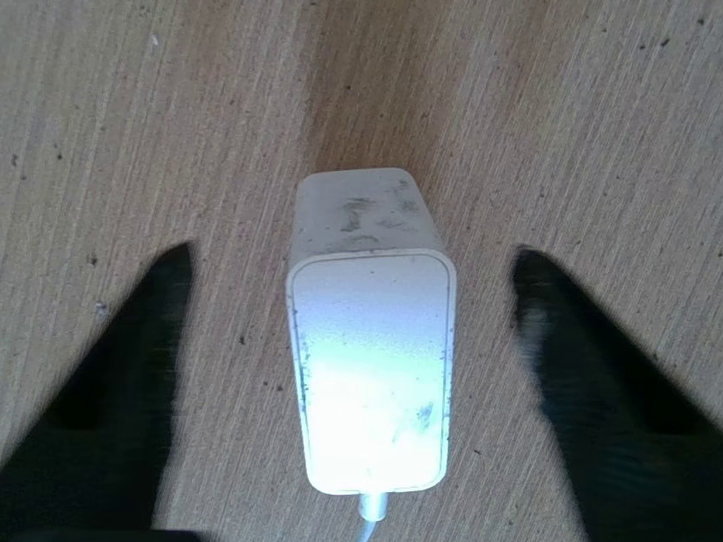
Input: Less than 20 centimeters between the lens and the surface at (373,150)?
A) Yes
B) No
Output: A)
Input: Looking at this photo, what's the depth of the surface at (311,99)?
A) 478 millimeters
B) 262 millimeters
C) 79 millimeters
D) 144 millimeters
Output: D)
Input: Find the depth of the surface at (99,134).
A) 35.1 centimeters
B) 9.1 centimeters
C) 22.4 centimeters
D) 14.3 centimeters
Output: D)
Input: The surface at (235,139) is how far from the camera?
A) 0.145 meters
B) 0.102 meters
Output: A)
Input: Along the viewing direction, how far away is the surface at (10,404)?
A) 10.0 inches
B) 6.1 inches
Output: B)
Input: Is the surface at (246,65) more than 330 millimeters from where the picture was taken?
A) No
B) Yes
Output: A)
